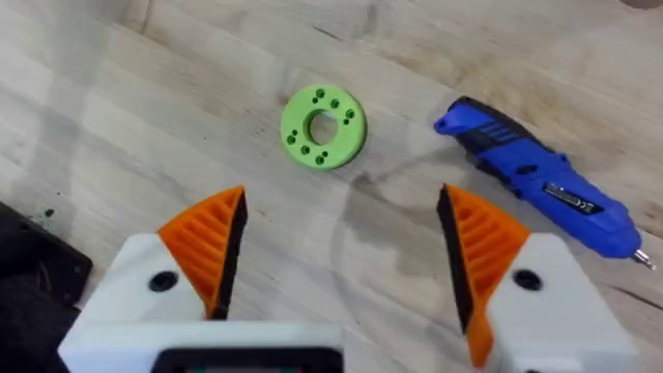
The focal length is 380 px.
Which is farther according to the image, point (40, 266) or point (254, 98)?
point (40, 266)

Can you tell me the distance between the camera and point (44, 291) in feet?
1.62

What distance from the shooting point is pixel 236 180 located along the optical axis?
1.444ft

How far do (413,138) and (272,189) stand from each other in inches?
6.53

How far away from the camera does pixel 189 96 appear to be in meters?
0.45

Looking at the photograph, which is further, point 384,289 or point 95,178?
point 95,178

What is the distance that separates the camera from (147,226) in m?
0.47

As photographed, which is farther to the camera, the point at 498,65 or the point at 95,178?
the point at 95,178

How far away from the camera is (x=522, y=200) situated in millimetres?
374

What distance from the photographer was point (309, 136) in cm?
41.0

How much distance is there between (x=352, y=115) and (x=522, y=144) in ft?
0.54

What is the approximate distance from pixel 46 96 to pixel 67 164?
9.3 cm

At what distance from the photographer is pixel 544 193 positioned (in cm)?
33.3

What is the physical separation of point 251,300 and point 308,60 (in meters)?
0.28

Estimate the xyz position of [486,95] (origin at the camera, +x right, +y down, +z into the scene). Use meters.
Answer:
(0.149, -0.085, 0.377)

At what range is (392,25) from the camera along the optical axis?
1.290 feet

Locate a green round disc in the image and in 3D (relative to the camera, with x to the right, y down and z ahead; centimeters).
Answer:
[323, 126], at (-1.4, -5.9, 41.3)

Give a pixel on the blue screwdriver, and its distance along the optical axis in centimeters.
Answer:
(539,177), 33.2 centimeters

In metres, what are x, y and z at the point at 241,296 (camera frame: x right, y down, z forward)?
(-0.111, 0.137, 0.448)
